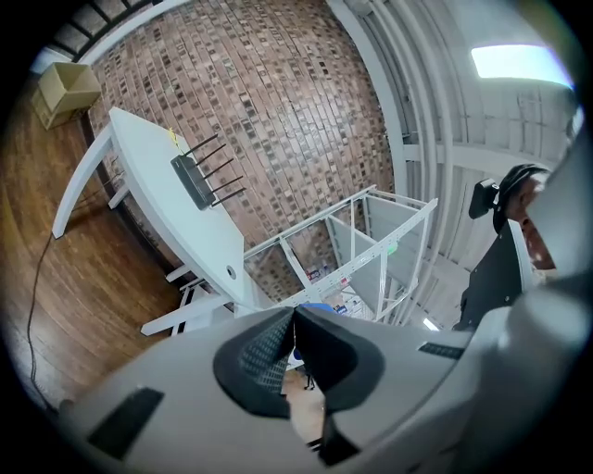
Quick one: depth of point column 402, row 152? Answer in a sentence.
The camera sees point column 402, row 152 at a depth of 1.31 meters.
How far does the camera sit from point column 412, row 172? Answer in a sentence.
The estimated depth of point column 412, row 172 from the camera is 1.63 meters.
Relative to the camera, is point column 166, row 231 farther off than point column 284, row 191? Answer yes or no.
no
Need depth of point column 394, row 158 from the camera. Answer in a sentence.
Point column 394, row 158 sits 1.30 meters from the camera.
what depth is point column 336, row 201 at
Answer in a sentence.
Seen from the camera, point column 336, row 201 lies at a depth of 1.28 meters.
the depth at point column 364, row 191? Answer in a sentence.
The distance between the lens and point column 364, row 191 is 1.26 meters.
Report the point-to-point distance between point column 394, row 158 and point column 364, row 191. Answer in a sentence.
Between point column 394, row 158 and point column 364, row 191, the distance is 0.65 meters.
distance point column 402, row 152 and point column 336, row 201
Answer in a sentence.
The real-world distance between point column 402, row 152 and point column 336, row 201 is approximately 1.14 meters.
